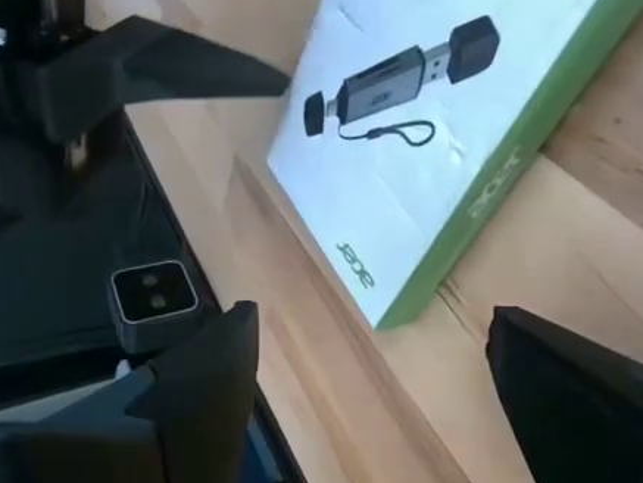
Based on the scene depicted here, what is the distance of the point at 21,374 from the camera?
199.1 cm

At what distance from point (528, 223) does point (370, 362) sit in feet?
0.272

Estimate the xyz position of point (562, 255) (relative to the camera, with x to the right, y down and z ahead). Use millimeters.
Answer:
(56, 3, 108)

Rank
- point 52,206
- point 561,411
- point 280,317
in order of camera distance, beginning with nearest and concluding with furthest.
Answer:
point 561,411 < point 52,206 < point 280,317

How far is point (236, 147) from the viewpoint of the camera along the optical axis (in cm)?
24.8

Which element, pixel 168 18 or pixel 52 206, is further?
pixel 168 18

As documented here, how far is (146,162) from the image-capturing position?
39.0 cm

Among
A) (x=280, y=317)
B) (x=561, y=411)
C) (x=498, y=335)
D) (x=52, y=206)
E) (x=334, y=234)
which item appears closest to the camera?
(x=561, y=411)

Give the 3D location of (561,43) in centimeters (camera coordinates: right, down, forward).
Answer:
(4.7, -3.8, 9.1)

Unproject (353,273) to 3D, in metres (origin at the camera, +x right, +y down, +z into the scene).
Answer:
(0.010, 0.010, 0.150)

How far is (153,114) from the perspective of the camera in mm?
361

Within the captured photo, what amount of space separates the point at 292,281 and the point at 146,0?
26.3 cm

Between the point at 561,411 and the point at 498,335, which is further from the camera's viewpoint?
the point at 498,335

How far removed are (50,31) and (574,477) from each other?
173 millimetres

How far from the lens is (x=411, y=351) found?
154 millimetres

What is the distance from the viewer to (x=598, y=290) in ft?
0.336

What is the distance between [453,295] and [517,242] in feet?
0.088

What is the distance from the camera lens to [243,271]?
0.255 m

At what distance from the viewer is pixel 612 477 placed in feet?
0.211

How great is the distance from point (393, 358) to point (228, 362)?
3.60 inches

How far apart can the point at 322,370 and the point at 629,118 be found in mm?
146

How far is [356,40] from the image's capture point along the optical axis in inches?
5.39

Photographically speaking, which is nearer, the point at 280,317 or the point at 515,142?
the point at 515,142
